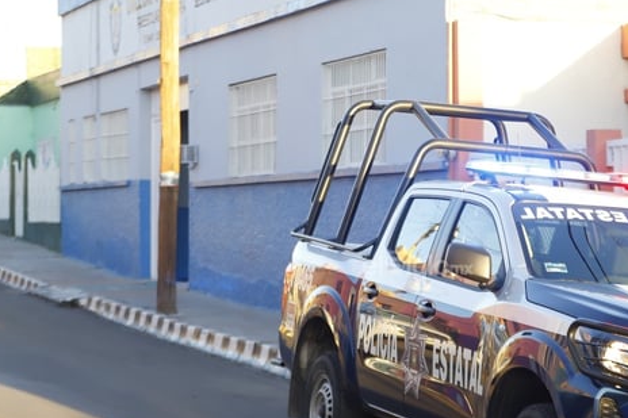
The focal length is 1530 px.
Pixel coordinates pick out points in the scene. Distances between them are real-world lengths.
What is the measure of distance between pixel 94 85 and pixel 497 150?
18.4m

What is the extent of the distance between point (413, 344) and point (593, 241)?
3.77 ft

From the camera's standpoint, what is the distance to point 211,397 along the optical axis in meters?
12.8

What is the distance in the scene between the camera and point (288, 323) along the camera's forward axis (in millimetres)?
10175

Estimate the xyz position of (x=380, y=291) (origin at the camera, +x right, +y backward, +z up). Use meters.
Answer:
(0.39, -8.77, -0.47)

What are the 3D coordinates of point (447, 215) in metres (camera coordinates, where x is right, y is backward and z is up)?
(0.75, -8.54, -0.04)

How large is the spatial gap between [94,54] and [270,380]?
46.7ft

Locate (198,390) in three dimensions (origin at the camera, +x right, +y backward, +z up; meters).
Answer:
(-1.00, -13.19, -1.56)

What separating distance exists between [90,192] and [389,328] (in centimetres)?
1923

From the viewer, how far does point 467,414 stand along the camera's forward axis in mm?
7670

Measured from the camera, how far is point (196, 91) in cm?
2276

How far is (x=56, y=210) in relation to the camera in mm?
30412

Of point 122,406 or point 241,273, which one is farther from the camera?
point 241,273

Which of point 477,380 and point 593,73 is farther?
point 593,73

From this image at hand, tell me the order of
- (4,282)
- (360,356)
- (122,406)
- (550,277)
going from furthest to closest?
(4,282)
(122,406)
(360,356)
(550,277)

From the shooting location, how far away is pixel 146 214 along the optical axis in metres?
24.7

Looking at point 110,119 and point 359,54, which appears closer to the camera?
point 359,54

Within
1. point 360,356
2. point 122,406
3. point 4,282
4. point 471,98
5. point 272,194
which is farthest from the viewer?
point 4,282

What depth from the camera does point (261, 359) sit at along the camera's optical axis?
15.6 m

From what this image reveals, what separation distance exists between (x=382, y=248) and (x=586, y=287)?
6.40 feet

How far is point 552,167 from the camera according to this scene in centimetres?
1156

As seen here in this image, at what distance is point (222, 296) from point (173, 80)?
4.04 meters

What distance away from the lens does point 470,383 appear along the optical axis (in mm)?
7646
